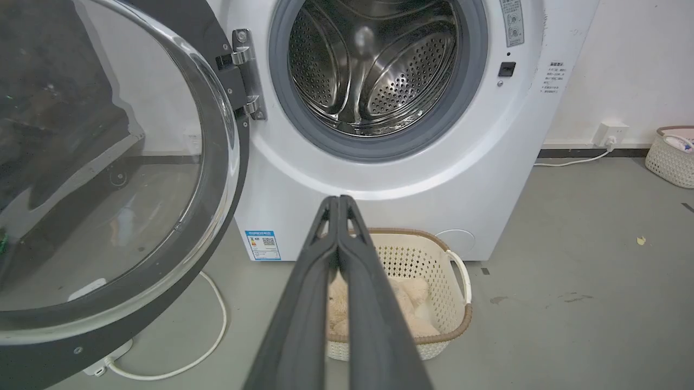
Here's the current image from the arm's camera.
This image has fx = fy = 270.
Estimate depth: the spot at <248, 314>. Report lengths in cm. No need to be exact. It's about 60 cm away.
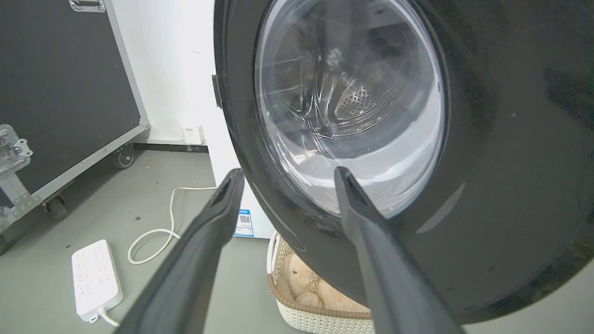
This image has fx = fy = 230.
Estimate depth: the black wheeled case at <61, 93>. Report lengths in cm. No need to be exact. It's about 72 cm away.
